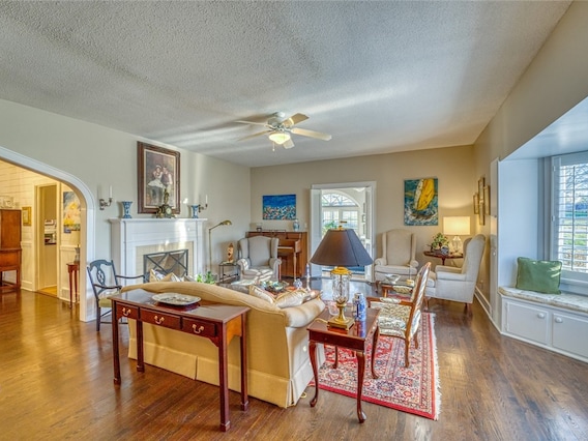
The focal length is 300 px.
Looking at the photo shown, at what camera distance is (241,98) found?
134 inches

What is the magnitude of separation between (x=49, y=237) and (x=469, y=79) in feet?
25.4

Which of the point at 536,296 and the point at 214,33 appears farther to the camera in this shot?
the point at 536,296

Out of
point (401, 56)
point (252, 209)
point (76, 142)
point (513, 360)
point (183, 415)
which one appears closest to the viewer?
point (183, 415)

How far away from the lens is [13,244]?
577cm

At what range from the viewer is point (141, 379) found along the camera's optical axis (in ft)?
8.64

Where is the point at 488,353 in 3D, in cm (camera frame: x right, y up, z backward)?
(203, -140, -321)

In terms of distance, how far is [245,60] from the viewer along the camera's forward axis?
259cm

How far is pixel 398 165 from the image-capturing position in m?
6.48

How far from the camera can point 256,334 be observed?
7.71ft

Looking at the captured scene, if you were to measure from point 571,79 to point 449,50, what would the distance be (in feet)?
2.78

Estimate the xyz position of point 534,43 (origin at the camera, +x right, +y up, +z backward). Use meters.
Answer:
(1.92, 1.42, -2.46)

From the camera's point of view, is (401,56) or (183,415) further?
(401,56)

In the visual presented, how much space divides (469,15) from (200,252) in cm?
544

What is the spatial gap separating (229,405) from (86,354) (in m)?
1.91

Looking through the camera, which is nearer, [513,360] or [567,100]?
[567,100]

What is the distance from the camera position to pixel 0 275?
6129 mm

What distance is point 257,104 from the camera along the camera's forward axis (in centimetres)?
355

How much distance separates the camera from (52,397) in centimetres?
233

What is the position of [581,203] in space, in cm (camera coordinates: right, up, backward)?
(320, 19, -346)

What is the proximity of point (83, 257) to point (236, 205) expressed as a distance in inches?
148

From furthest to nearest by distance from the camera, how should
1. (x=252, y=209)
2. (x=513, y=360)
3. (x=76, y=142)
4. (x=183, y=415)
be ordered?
(x=252, y=209) → (x=76, y=142) → (x=513, y=360) → (x=183, y=415)

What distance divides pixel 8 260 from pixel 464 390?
7807mm
